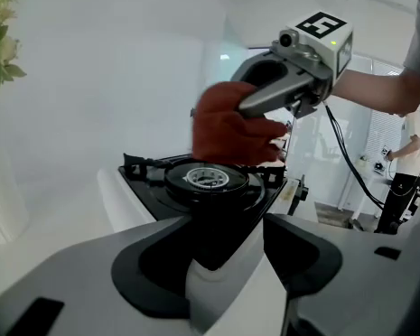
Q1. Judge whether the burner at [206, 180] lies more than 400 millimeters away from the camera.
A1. no

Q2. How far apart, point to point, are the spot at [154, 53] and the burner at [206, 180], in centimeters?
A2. 106

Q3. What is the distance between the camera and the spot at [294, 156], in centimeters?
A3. 181

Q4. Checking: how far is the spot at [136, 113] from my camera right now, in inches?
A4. 33

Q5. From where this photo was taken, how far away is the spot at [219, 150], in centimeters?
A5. 14

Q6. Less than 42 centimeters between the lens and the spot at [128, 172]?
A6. yes

